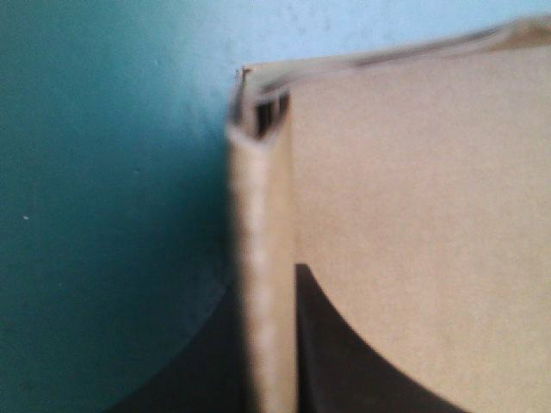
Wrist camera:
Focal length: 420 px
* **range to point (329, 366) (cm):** 7.0
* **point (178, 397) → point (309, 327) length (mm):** 31
